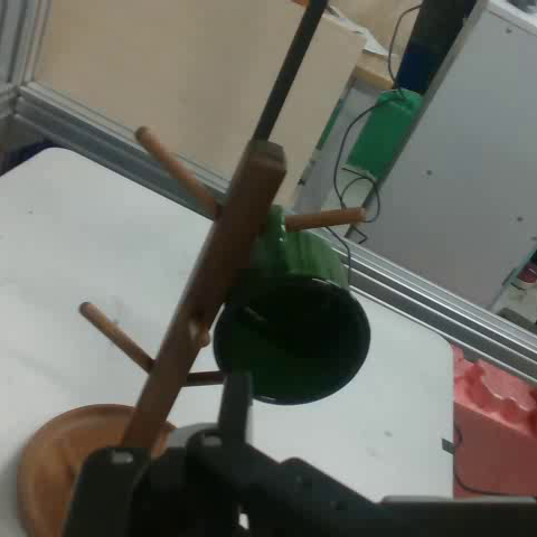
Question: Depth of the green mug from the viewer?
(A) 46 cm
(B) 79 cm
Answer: (A)

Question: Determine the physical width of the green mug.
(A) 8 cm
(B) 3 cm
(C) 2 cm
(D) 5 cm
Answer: (A)

